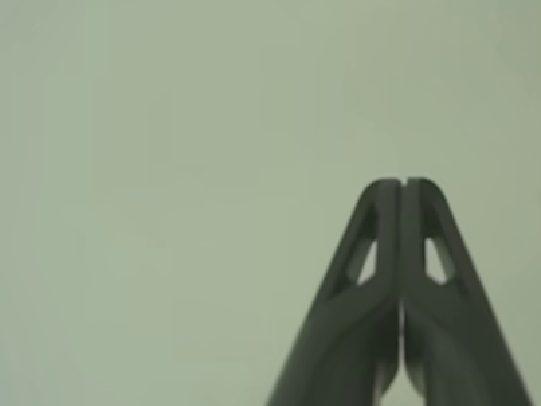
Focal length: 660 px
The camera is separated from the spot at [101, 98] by 61.6 centimetres.
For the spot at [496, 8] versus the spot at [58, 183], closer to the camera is the spot at [496, 8].
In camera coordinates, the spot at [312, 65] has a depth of 58.4 centimetres.
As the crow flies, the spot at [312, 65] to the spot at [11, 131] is 26.7 centimetres.
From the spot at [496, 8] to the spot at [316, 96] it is 17.8 centimetres.
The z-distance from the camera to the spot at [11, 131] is 63.6 centimetres.
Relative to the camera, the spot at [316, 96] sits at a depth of 59.7 centimetres.
